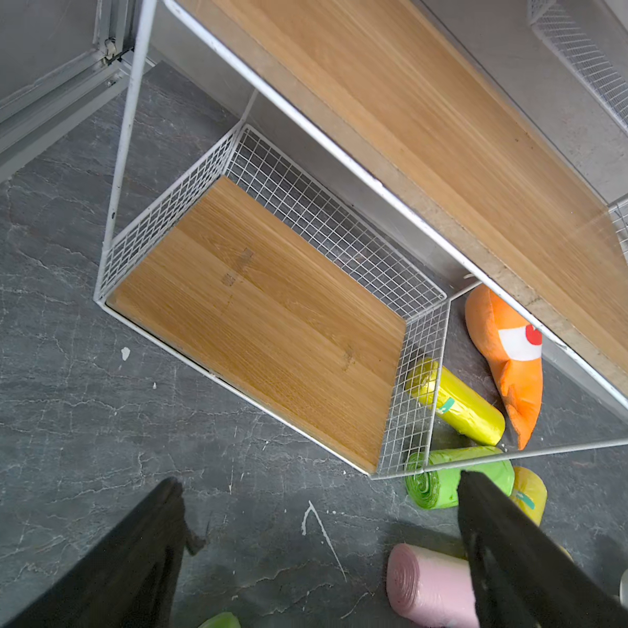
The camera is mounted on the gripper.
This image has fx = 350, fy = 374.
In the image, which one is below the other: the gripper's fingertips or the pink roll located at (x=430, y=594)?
In the image, the pink roll located at (x=430, y=594) is below the gripper's fingertips.
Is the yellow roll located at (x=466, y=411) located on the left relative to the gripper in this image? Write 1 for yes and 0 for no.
0
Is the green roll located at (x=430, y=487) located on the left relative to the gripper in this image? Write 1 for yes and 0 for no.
0
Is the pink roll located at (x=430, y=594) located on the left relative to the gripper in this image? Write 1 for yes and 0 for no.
0
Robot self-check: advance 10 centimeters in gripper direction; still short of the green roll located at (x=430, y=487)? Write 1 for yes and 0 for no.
1
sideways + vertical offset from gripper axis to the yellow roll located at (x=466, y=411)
Shift 17.2 centimeters right and 21.5 centimeters down.
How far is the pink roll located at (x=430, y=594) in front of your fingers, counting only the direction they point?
About 9.9 centimeters, forward only.
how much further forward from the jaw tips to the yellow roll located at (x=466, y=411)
25.9 centimeters from the fingertips.
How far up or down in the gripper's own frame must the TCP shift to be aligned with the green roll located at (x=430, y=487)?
Go 22.8 centimeters down.
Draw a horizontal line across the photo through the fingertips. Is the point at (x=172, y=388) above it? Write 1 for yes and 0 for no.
1.
